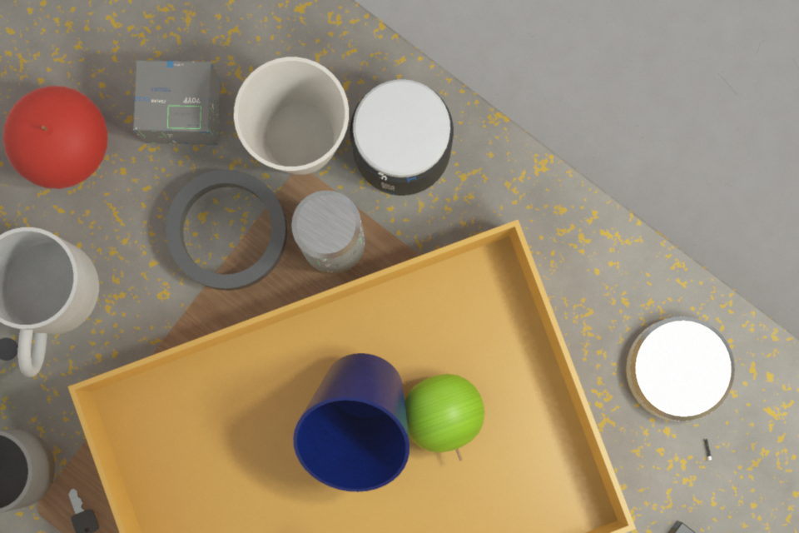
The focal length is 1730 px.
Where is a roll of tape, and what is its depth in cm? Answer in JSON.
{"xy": [205, 186], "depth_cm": 142.9}
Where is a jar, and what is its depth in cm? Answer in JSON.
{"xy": [401, 136], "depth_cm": 135.2}
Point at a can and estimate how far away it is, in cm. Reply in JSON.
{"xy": [329, 231], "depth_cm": 131.5}
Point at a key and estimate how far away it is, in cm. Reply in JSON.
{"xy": [82, 515], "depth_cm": 142.6}
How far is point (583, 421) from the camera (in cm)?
140.3
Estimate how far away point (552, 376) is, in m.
1.44
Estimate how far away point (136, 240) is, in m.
1.45
